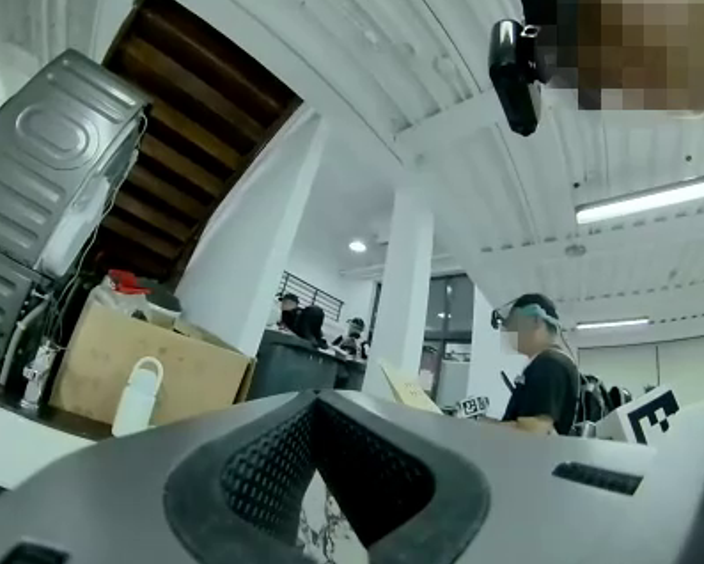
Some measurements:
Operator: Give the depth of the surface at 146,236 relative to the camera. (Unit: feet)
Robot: Approx. 6.6 feet
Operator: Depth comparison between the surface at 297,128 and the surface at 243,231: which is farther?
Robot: The surface at 297,128
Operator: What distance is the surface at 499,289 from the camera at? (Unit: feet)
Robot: Approx. 12.4 feet
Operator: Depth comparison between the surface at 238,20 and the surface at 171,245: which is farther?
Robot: The surface at 171,245
